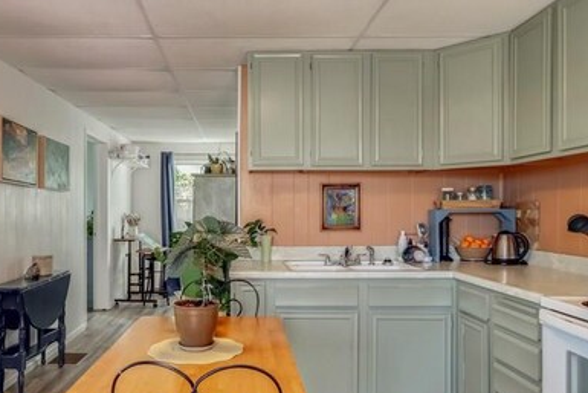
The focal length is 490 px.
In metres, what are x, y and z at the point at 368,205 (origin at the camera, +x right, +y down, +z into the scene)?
(0.52, 0.07, 3.54)

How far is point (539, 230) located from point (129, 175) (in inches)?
218

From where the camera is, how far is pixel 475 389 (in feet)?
8.81

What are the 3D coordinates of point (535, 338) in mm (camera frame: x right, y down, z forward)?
(1001, 597, 2154)

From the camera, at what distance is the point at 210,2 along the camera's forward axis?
7.82 ft

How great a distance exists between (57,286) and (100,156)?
2.65 meters

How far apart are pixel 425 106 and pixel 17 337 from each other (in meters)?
3.31

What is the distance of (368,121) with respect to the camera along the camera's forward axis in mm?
3285

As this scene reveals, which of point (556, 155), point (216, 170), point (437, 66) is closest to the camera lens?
point (556, 155)

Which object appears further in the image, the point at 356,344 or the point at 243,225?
the point at 243,225

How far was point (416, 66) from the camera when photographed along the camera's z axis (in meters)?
3.30

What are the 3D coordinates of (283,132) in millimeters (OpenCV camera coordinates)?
(-80, -421, 3243)

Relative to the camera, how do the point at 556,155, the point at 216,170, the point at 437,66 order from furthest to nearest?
the point at 216,170
the point at 437,66
the point at 556,155

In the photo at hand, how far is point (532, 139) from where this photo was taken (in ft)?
9.14

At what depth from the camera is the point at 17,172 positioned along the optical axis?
3.39 m

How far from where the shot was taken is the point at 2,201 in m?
3.24

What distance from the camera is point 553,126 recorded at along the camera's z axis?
261 centimetres

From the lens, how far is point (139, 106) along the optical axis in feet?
15.2

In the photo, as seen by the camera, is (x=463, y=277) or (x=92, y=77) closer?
(x=463, y=277)

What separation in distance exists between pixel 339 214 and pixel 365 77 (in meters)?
0.95

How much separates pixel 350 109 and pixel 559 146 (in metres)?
1.22

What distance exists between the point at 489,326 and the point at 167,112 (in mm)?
3627

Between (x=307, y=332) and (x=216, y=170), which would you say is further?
(x=216, y=170)
